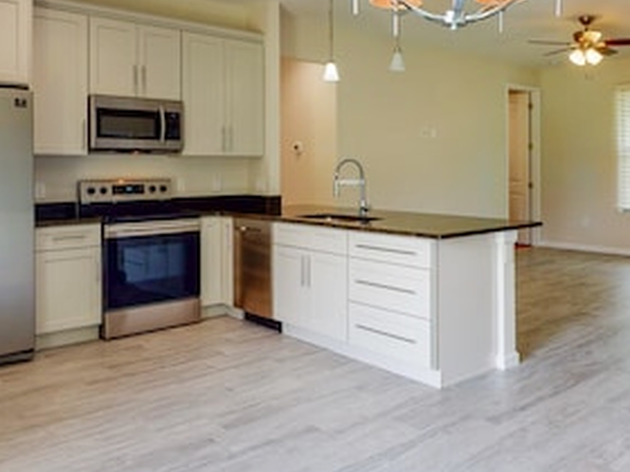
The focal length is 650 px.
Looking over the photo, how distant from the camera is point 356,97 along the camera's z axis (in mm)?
7084

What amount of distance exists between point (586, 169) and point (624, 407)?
21.1 feet

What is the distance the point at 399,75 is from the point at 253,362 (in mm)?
4415

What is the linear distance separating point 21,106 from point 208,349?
2.01 m

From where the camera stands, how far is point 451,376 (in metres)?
3.73

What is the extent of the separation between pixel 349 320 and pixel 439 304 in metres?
0.83

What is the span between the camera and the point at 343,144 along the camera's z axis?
6.99m

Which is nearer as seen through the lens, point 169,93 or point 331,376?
point 331,376

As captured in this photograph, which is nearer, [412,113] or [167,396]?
[167,396]

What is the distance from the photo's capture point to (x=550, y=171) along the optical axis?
9387 mm

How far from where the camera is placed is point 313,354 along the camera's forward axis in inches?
177

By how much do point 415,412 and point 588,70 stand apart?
7120mm

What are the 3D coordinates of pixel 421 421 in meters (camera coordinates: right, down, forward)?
(0.55, 0.93, 3.22)

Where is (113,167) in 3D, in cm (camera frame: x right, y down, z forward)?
(-162, -57, 564)

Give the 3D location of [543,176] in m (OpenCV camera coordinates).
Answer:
(3.52, -0.91, 9.48)

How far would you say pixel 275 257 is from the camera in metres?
5.11

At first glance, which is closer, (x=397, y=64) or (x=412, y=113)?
(x=397, y=64)

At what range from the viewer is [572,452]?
9.04 ft

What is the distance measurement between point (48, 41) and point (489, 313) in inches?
145

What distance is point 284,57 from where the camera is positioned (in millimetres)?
6631

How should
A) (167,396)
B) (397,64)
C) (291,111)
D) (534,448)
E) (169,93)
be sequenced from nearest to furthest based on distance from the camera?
(534,448) → (167,396) → (397,64) → (169,93) → (291,111)

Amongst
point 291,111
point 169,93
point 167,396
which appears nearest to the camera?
point 167,396

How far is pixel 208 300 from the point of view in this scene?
570cm
